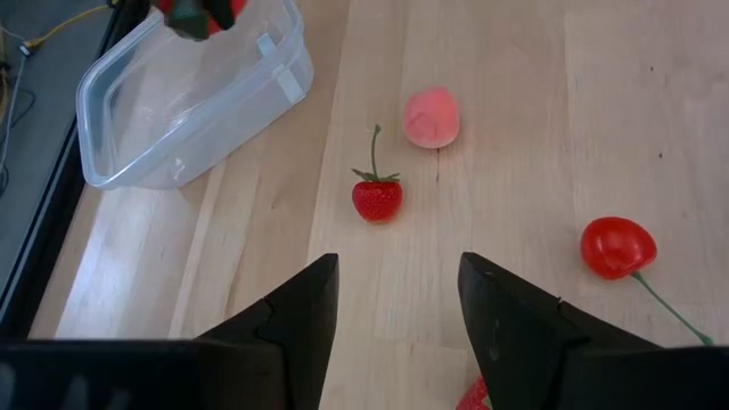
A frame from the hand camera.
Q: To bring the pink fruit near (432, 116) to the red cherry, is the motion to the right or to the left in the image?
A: right
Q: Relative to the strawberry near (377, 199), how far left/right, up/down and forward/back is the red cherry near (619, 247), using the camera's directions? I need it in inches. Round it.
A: 4 in to the right, then 1 in down, then 2 in back
